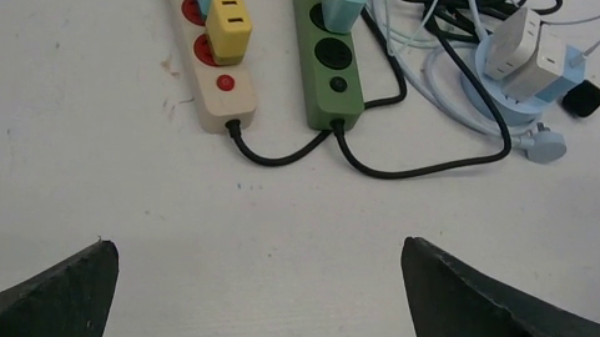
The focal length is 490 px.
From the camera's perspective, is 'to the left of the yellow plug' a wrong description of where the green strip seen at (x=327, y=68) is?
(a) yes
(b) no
(a)

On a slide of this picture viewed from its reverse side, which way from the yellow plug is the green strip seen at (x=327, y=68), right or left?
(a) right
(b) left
(b)

